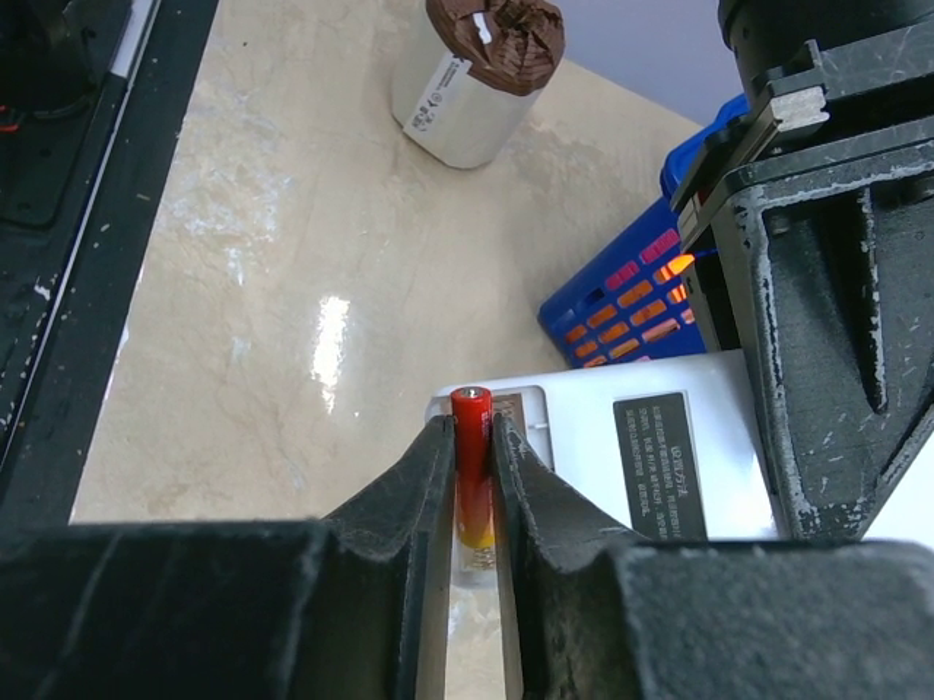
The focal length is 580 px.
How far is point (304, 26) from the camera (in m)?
0.485
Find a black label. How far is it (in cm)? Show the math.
Location: (657, 448)
Edges: (625, 476), (695, 465)
Size in pixels = √((695 − 625)² + (476 − 465)²) = 71 px
True size ≈ 1.6 cm
Depth = focal length × true size ÷ size in pixels = 580 × 1.6 ÷ 71 = 13.1 cm
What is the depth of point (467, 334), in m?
0.472
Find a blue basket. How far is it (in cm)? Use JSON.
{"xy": [620, 309], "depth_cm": 41.9}
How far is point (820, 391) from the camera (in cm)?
12.4
